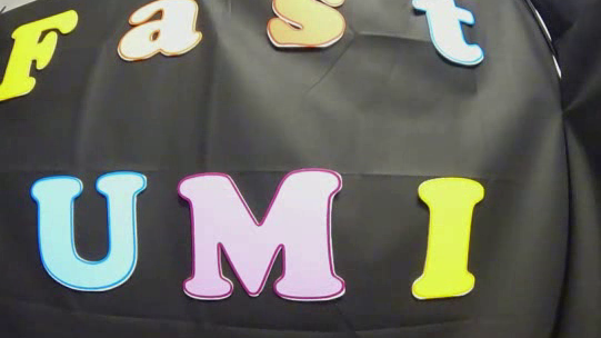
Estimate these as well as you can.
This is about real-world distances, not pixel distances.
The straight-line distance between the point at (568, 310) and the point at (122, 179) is 44.6 in.
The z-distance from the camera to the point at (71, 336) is 27.0 in.
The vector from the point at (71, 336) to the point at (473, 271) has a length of 39.5 in.
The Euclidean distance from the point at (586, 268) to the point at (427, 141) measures 20.9 in.
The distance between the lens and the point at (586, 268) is 25.1 in.
